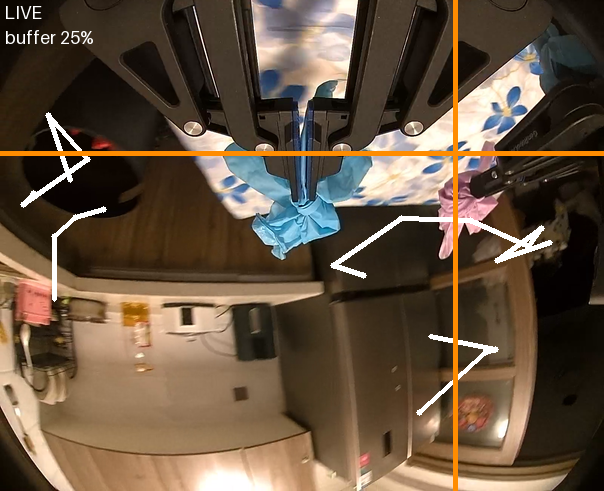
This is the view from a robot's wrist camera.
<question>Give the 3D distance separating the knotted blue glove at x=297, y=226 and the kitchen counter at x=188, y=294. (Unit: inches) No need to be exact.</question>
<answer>27 inches</answer>
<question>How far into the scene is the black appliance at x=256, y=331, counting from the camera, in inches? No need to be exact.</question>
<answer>42 inches</answer>
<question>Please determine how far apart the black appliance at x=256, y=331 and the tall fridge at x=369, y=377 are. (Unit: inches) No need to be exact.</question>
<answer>22 inches</answer>
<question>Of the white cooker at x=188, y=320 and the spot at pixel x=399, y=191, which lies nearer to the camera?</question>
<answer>the spot at pixel x=399, y=191</answer>
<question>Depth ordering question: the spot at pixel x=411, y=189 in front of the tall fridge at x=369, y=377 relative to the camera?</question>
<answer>yes</answer>
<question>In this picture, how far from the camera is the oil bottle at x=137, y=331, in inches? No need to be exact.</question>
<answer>32 inches</answer>
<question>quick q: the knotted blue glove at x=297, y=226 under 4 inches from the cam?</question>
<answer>no</answer>
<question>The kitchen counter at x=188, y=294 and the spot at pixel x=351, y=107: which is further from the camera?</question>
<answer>the kitchen counter at x=188, y=294</answer>
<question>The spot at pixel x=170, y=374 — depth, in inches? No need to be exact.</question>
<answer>39 inches</answer>
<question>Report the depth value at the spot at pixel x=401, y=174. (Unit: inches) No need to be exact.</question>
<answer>16 inches</answer>
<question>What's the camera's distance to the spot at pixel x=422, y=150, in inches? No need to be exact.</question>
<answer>13 inches</answer>
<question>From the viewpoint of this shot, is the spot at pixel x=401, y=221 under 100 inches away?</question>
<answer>yes</answer>
